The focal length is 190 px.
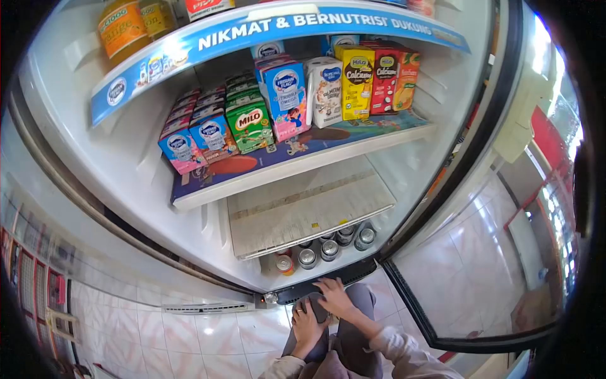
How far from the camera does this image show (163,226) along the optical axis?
23.1cm

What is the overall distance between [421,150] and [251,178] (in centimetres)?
35.5

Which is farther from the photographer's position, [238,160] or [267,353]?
[267,353]

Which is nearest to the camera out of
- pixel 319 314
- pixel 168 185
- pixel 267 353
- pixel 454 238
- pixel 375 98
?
pixel 168 185

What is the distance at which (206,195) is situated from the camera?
23.6 cm

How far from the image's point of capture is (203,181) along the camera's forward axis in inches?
10.08

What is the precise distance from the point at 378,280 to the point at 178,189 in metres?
1.135

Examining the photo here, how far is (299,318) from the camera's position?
47.2cm

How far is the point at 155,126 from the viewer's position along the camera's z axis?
0.752ft

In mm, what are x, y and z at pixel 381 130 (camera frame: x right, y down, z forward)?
(142, -93, 275)

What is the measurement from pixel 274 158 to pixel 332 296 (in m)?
0.422

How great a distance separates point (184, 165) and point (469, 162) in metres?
0.489

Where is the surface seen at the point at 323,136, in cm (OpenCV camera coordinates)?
(4.7, -7.8, 28.1)

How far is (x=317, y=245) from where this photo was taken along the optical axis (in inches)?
30.93

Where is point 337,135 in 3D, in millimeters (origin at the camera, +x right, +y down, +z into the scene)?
(68, -79, 278)

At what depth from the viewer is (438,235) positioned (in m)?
1.005

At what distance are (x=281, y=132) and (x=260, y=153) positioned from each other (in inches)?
1.65

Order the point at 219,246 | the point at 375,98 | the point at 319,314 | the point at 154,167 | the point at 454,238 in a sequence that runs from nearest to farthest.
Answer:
the point at 154,167 → the point at 375,98 → the point at 219,246 → the point at 319,314 → the point at 454,238

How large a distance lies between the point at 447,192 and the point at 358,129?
0.235 m

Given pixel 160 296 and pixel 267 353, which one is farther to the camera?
pixel 160 296

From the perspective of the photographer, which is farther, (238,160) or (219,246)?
(219,246)

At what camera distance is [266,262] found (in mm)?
769

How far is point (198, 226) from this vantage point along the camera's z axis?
1.048 feet
